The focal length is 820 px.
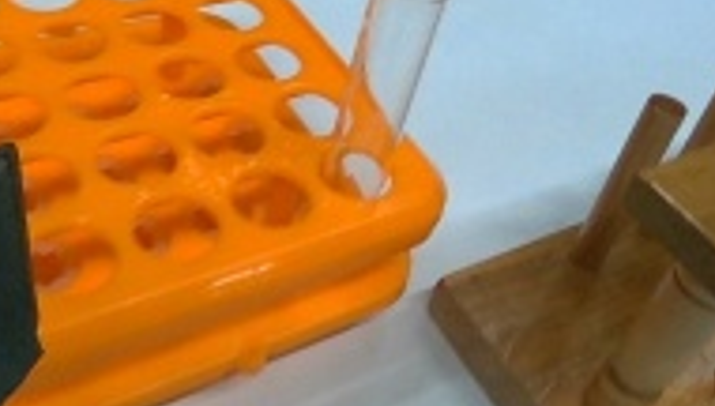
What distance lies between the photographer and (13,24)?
205 millimetres

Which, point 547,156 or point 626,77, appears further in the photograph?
point 626,77

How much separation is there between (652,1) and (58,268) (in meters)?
0.32

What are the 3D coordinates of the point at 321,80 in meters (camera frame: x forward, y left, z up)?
(0.213, 0.009, 0.032)

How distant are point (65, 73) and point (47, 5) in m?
0.04

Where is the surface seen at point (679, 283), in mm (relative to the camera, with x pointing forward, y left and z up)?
(168, -65, -16)

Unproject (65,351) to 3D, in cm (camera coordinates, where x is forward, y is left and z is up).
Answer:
(15.3, 5.4, -2.7)

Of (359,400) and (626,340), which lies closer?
(626,340)

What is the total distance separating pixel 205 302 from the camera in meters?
0.17

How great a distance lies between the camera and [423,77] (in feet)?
1.00

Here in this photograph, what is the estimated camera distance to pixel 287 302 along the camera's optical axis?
7.58 inches

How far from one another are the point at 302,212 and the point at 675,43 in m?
0.24

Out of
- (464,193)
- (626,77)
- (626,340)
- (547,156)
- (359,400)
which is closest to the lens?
(626,340)

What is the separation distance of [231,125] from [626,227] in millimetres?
112

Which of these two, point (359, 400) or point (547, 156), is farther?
point (547, 156)

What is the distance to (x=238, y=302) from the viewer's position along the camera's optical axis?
0.17 metres

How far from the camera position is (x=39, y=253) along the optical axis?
0.16m

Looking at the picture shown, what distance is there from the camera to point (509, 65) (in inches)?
12.69

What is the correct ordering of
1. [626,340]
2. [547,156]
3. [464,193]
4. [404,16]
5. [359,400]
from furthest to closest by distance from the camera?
[547,156]
[464,193]
[359,400]
[626,340]
[404,16]

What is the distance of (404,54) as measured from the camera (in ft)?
0.55

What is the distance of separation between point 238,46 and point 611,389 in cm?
12.7

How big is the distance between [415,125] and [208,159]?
0.373 ft

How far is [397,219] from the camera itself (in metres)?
0.19
